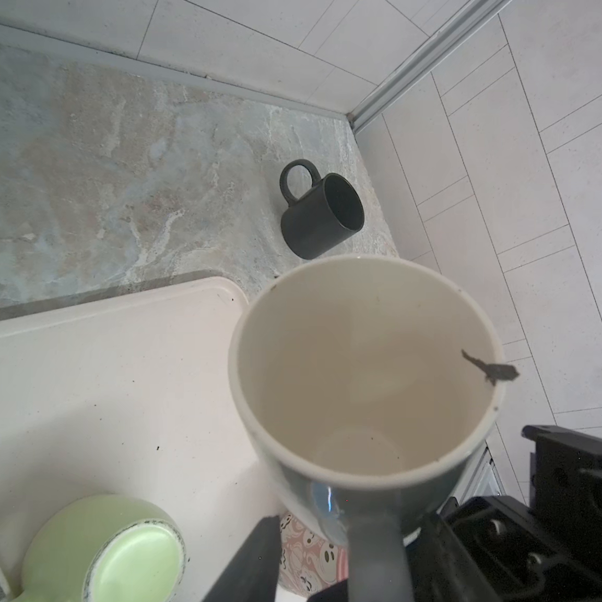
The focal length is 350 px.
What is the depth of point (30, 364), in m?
0.28
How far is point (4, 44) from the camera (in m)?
0.32
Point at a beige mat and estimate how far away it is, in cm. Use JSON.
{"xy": [83, 390], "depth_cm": 30.0}
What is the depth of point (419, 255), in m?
0.81
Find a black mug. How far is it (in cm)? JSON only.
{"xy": [321, 217], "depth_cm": 47.1}
